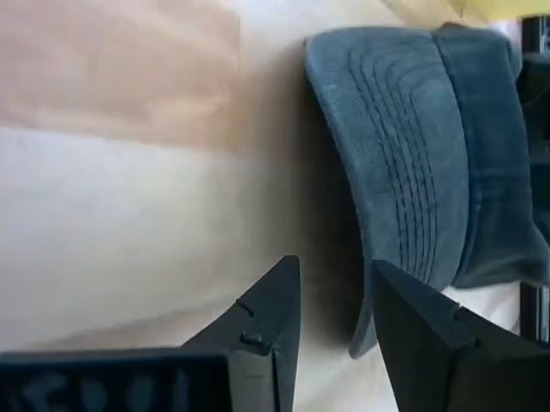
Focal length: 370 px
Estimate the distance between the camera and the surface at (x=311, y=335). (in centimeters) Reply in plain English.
Around 14.1cm.
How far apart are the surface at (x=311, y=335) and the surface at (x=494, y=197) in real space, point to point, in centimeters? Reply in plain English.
Roughly 9.2cm in a straight line.
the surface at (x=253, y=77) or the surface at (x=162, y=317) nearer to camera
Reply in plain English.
That would be the surface at (x=162, y=317).
